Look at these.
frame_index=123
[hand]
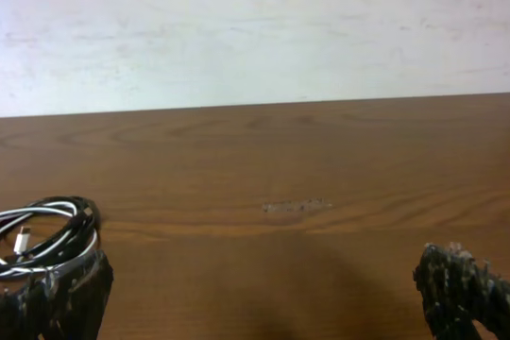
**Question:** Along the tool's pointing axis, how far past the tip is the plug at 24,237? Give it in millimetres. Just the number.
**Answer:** 199

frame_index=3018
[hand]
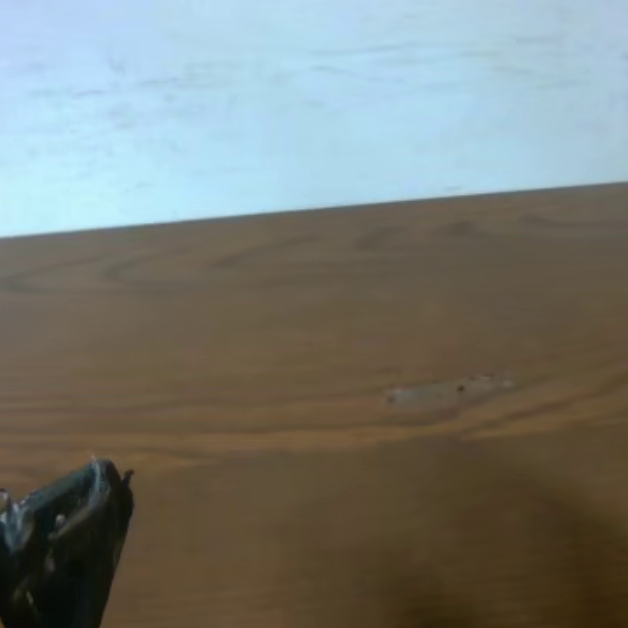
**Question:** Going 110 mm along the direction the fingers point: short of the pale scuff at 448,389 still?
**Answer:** Yes.

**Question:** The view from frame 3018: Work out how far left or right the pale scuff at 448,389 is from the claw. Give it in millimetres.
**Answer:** right: 30

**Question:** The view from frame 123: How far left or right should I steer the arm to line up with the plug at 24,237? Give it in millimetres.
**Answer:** left: 259

